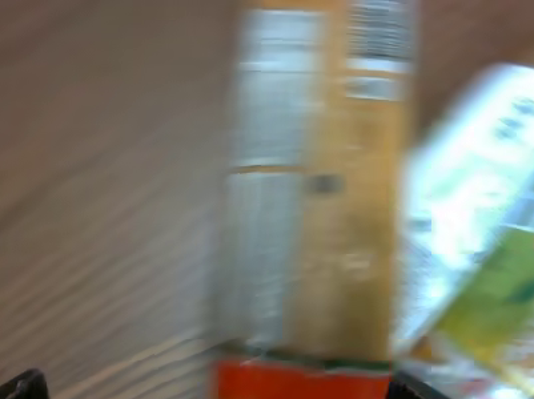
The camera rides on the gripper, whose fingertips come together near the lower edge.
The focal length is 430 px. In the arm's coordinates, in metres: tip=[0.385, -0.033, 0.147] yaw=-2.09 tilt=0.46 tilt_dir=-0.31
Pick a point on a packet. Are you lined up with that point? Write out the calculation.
Packet: at (530, 315)
Going straight down, the gripper lands at: (237, 321)
Offset right in the picture ≈ 0.136 m
Offset up in the picture ≈ 0.002 m
Picture right, in the arm's axes = (cos(yaw), sin(yaw)) = (cos(-2.09), sin(-2.09)) = (-0.496, -0.868)
Picture up, in the arm's axes = (-sin(yaw), cos(yaw)) = (0.868, -0.496)
Move = offset right · picture right + offset up · picture up = 0.136 · (-0.496, -0.868) + 0.002 · (0.868, -0.496) = (-0.066, -0.119) m
Target = tip + move = (0.385, -0.033) + (-0.066, -0.119) = (0.319, -0.152) m
Distance to move = √((-0.066)² + (-0.119)²) = 0.136 m
Lined up (within 0.02 m)? 0.136 ≥ 0.02, so no
